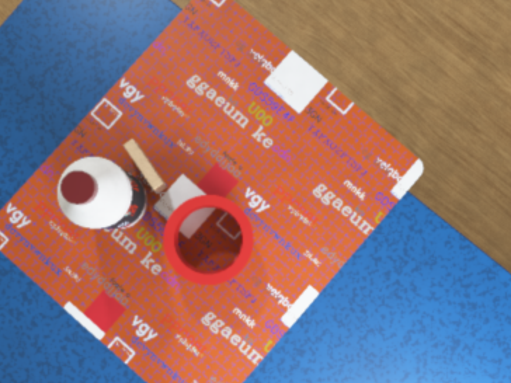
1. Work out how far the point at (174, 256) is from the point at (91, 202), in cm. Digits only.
12.9
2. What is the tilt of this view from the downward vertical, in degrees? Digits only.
6
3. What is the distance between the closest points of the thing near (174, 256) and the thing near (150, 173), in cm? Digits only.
3.1
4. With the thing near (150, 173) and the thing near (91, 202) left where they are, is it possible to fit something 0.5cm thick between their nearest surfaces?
yes
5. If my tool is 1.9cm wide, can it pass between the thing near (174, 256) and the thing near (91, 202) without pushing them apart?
yes
